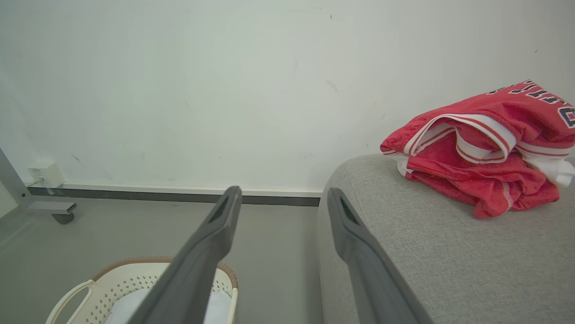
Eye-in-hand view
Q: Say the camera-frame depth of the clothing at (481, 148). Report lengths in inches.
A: 10.0 inches.
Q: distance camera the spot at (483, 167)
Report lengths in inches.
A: 10.4 inches.
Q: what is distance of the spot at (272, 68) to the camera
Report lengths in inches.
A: 23.3 inches.
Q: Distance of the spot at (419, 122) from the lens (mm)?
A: 314 millimeters.
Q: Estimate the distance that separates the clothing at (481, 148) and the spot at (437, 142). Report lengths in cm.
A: 6.0 centimeters.
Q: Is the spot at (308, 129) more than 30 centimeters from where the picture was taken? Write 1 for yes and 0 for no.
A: 1
